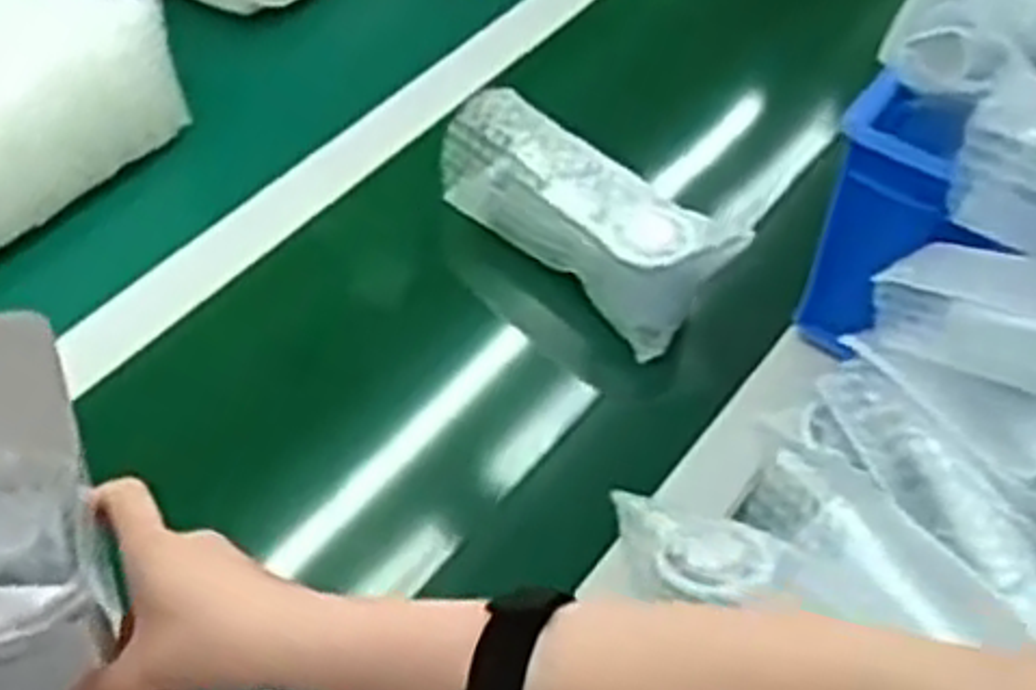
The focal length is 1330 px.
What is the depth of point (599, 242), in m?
0.83
